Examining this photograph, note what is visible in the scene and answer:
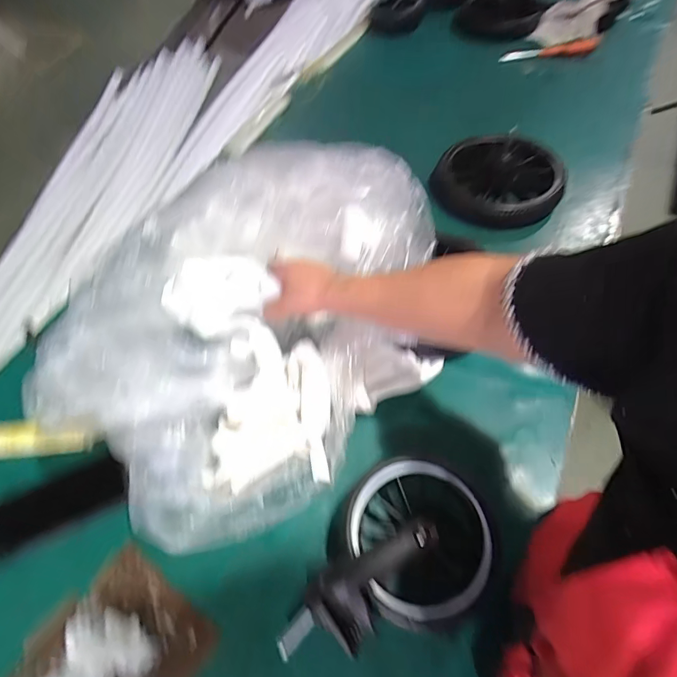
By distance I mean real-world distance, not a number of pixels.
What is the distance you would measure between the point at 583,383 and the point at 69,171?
162.4 centimetres

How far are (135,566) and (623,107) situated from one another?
4.638 feet

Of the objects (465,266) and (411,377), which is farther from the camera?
(411,377)

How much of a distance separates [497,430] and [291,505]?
277 millimetres

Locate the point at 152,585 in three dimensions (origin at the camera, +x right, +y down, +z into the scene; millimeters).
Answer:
(-207, 274, 469)

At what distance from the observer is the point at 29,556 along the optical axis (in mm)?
521

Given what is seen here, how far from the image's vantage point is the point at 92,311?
0.557m

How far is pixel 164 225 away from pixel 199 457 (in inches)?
14.32

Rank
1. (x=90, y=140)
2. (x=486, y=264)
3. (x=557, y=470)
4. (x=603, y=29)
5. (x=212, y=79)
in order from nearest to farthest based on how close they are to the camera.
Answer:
(x=486, y=264), (x=557, y=470), (x=603, y=29), (x=90, y=140), (x=212, y=79)

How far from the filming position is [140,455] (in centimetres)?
49.3

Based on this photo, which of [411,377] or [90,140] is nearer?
[411,377]

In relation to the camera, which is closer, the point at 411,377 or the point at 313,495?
the point at 313,495

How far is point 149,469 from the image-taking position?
49.1 centimetres

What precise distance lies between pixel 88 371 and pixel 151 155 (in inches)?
51.18

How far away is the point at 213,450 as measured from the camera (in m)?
0.527

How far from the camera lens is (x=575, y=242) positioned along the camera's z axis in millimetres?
719

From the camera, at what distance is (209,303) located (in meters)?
0.741

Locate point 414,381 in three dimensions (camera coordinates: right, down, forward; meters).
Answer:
(0.104, 0.059, 0.578)

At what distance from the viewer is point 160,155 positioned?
1.548 m

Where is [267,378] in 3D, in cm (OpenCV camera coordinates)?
(-9.4, 5.2, 55.6)

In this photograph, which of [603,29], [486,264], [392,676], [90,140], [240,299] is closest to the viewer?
[486,264]

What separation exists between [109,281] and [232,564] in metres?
0.405

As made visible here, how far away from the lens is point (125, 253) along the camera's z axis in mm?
613
